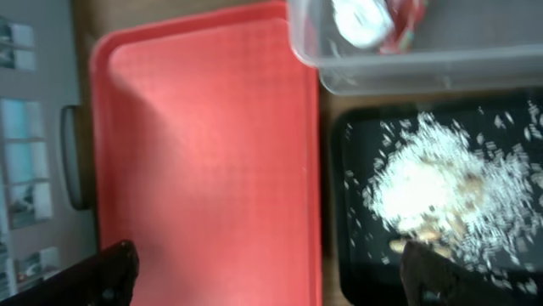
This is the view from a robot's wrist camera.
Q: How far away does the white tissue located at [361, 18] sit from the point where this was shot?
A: I'd estimate 24.2 centimeters.
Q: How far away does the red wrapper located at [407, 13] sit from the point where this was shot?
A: I'd estimate 24.2 centimeters.
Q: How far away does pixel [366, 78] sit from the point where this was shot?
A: I'd estimate 27.3 centimeters.
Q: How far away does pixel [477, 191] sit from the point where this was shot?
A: I'd estimate 24.7 centimeters.
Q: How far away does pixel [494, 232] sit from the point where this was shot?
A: I'd estimate 24.9 centimeters.
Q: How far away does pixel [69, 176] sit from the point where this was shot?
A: I'd estimate 38.0 centimeters.
